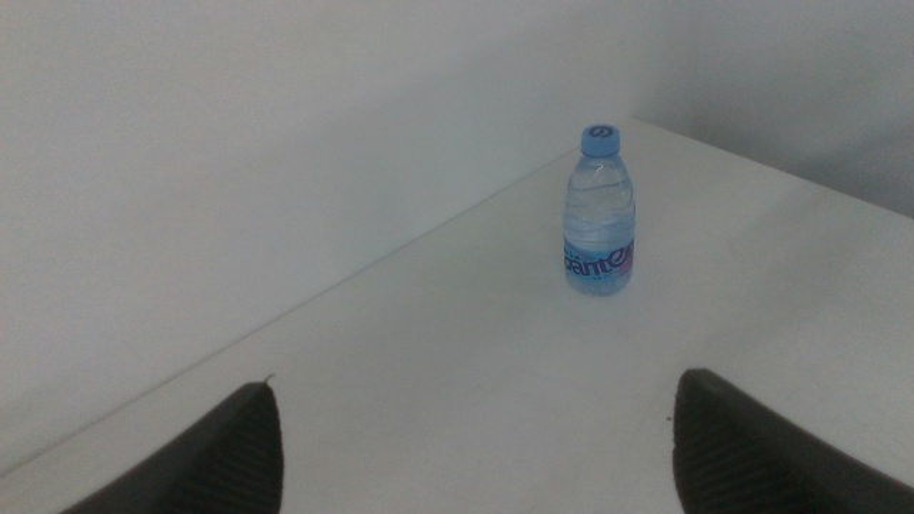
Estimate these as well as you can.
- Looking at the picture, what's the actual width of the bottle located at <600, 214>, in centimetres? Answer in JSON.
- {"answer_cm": 6.0}
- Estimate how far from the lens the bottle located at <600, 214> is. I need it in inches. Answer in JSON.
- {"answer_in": 21.7}
